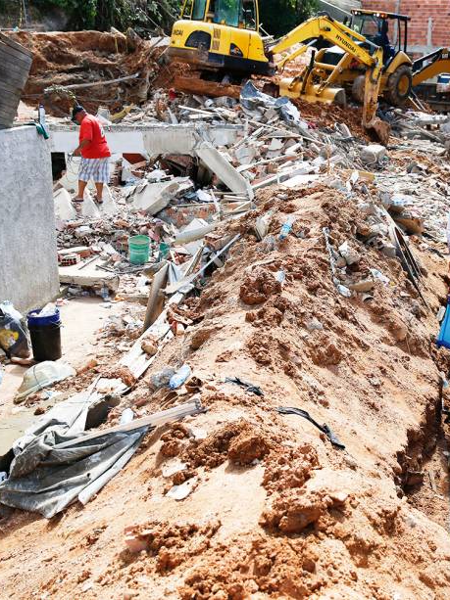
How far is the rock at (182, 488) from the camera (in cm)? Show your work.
Opposite edges: (165, 495), (198, 480)
True size ≈ 19.8 cm
Size in the image = √((198 − 165)² + (495 − 480)²) = 36 px
Focal length ≈ 730 px
Depth = focal length × true size ÷ size in the image = 730 × 19.8 ÷ 36 = 401.5 cm
